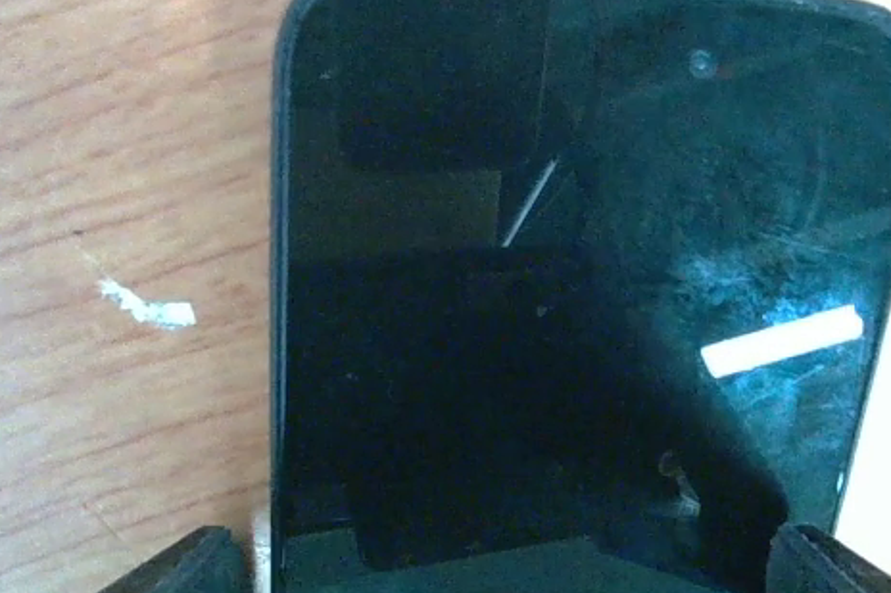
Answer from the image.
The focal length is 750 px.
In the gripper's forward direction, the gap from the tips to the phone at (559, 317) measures 0.5cm.
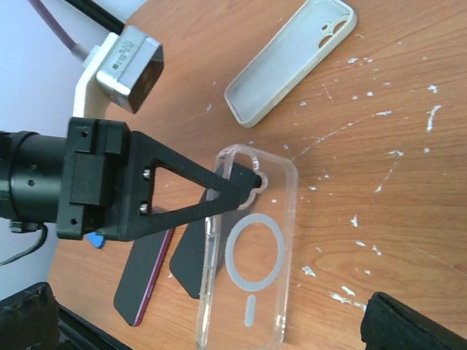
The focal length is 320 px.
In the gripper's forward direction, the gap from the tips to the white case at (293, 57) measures 29.8cm.
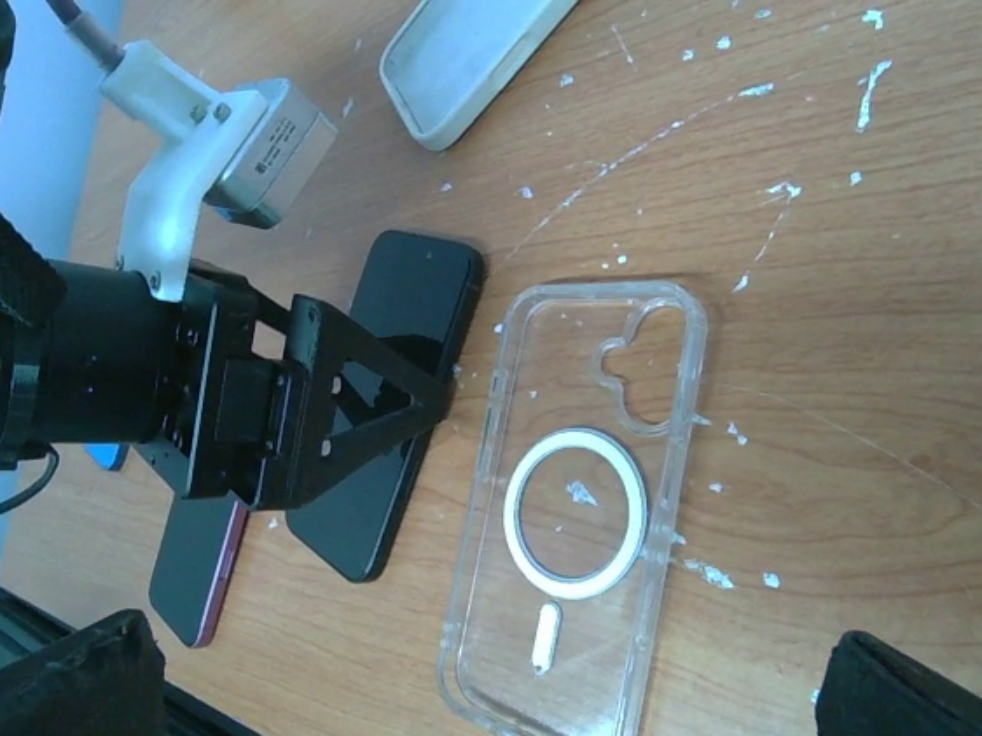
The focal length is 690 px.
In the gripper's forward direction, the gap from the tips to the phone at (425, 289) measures 20.7cm.
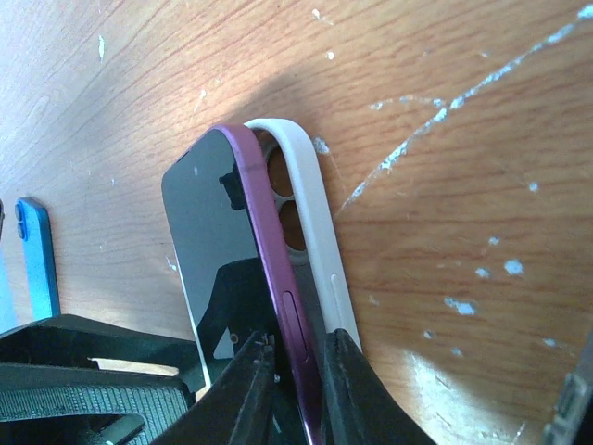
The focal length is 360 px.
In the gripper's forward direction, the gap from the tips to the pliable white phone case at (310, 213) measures 2.0cm.
